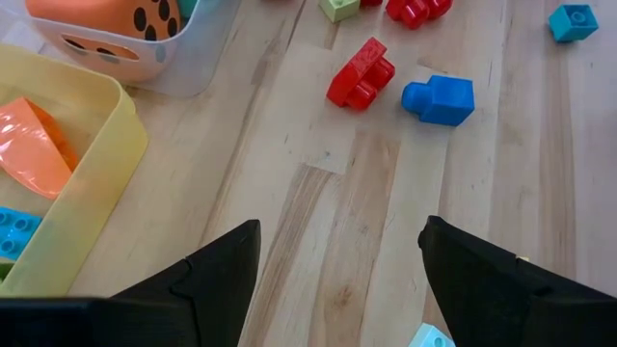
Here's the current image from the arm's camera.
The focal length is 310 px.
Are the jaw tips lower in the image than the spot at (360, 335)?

No.

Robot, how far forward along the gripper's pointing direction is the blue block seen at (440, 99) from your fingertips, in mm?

The approach-axis offset between the TCP and the blue block seen at (440, 99) is 183 millimeters.

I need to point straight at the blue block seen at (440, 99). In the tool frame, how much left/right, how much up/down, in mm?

In the end effector's frame, pointing the fingers straight at the blue block seen at (440, 99) calls for a shift of 102 millimeters right and 25 millimeters up.

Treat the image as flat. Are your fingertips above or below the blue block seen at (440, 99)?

In the image, the fingertips are below the blue block seen at (440, 99).

